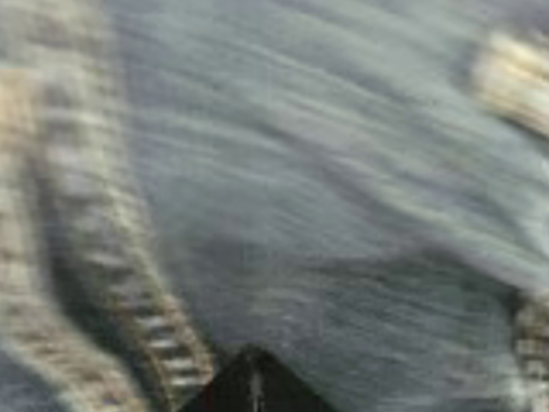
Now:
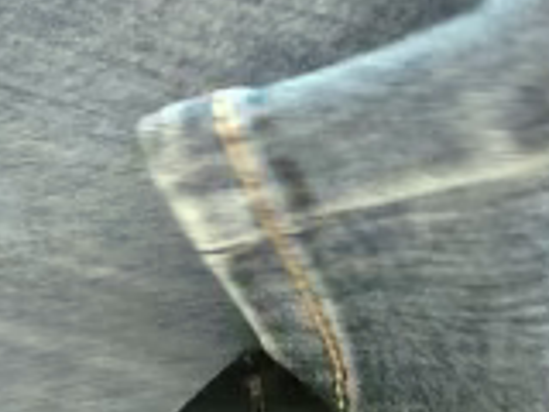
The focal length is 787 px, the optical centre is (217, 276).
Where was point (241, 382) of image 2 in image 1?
on the gripper
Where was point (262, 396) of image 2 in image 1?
on the gripper
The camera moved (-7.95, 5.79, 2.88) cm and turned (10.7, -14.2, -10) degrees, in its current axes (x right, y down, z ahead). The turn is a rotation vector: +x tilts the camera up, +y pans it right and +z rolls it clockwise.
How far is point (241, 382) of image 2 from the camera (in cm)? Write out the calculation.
Match in image 1: it moves with the camera, so can't triangulate
Depth ~ 14.3 cm
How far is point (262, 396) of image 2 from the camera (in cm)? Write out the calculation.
Match in image 1: it moves with the camera, so can't triangulate
Depth ~ 13.9 cm
